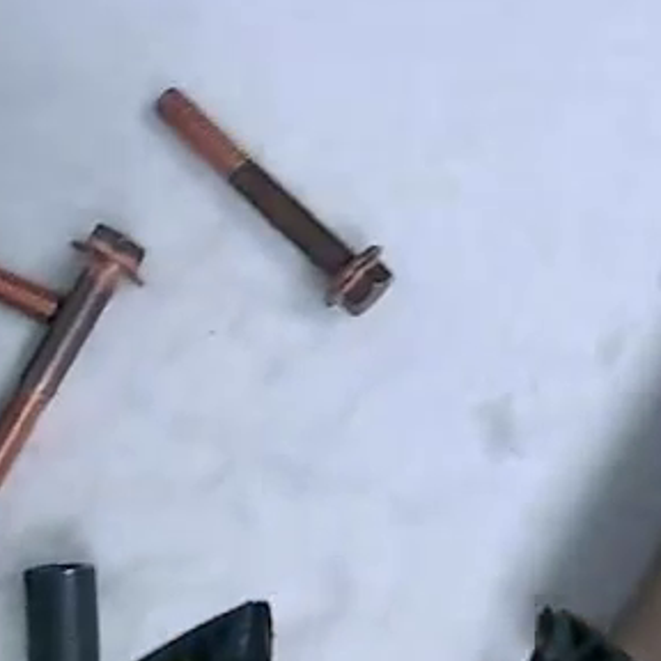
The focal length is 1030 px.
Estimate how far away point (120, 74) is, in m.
0.256
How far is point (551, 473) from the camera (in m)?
0.264
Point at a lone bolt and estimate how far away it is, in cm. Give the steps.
Pixel: (271, 200)
Endpoints: (158, 119), (379, 297)
Apparent span = sqrt((379 - 158)^2 + (297 - 119)^2) = 284 px
Actual span ≈ 7.1 cm
Distance = focal length * actual span / apparent span = 1030 * 7.1 / 284 = 25.8 cm
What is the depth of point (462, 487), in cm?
26.2
